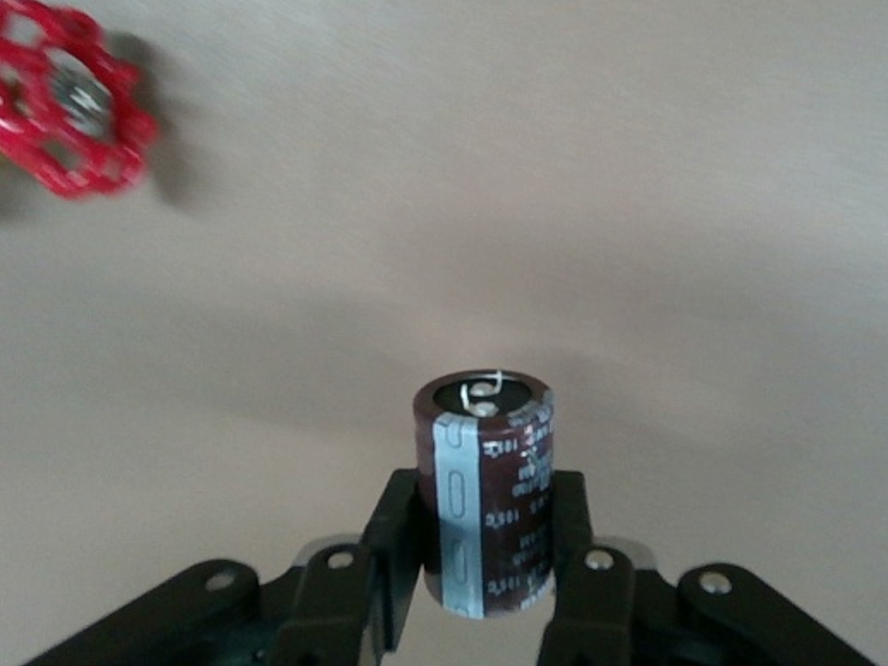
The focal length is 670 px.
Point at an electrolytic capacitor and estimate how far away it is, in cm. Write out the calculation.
Position in the image: (485, 483)
Opposite edges: (484, 369), (493, 614)
Size in pixels = √((493 - 484)² + (614 - 369)²) = 245 px
Actual size ≈ 5.3 cm
Distance = focal length × actual size / size in pixels = 670 × 5.3 / 245 = 14.5 cm
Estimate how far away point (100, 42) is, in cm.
17.6
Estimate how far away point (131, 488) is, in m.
0.224
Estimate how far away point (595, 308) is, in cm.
21.9
